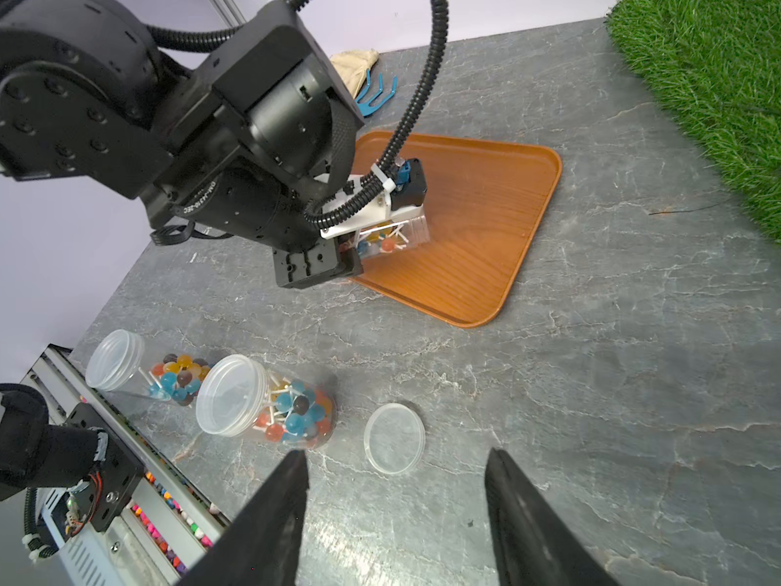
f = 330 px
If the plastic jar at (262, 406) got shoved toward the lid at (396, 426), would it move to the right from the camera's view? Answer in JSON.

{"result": "yes"}

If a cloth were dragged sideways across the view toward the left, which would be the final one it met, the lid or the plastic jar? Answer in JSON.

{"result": "the plastic jar"}

